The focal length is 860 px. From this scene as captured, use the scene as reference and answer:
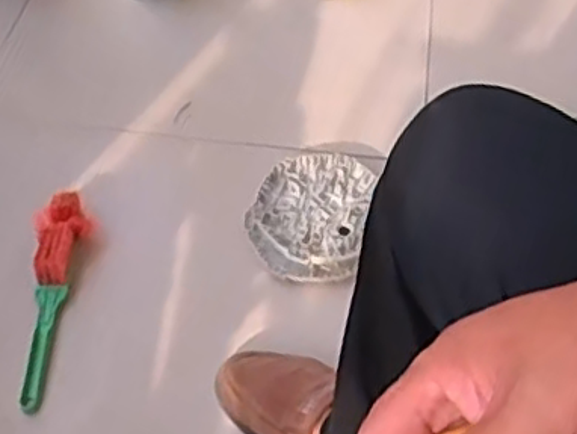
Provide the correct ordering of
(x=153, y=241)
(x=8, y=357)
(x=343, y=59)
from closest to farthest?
(x=8, y=357) < (x=153, y=241) < (x=343, y=59)

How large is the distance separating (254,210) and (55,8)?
501 millimetres

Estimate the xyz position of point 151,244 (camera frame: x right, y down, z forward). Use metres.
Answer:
(-0.155, 0.030, 0.980)

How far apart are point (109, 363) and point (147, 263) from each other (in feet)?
0.398

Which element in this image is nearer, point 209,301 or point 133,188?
point 209,301

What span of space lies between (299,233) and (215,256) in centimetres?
10.1

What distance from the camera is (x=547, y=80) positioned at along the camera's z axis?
3.877 feet

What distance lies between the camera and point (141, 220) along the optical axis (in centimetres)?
99.8

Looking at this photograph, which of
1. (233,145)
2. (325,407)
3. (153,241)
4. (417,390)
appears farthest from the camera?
(233,145)

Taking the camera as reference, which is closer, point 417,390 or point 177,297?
point 417,390

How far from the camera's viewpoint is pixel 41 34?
3.962 ft

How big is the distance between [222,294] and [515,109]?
0.537 meters

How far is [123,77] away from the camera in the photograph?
1.169 metres

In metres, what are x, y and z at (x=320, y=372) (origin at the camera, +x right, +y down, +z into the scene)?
(0.032, 0.151, 0.838)

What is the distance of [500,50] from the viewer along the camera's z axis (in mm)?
1171

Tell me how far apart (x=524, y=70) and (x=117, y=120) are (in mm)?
562

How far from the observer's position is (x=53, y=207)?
95.2 centimetres

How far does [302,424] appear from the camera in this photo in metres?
0.776

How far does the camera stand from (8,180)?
41.74 inches

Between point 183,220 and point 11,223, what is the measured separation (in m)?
0.204

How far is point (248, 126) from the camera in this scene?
3.701 feet

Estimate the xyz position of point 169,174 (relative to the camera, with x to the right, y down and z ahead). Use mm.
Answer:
(-145, -52, 1058)

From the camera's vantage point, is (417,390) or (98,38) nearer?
(417,390)
